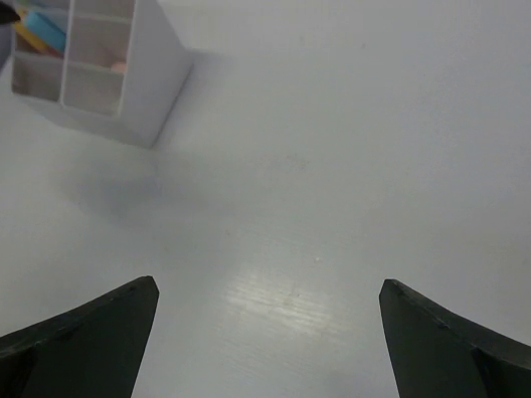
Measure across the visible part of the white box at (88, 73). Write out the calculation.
Physical size ≈ 22.5 cm
Endpoints: (13, 73), (188, 73)
Apparent size = 188 − 13 = 175 px
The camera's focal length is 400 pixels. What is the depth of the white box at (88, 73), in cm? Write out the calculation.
Distance from the camera = focal length × physical size ÷ apparent size = 400 × 22.5 ÷ 175 = 51.4 cm
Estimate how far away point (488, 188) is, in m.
0.39
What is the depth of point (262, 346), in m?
0.40
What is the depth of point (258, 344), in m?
0.40
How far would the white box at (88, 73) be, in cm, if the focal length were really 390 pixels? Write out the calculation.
Distance from the camera = focal length × physical size ÷ apparent size = 390 × 22.5 ÷ 175 = 50.1 cm
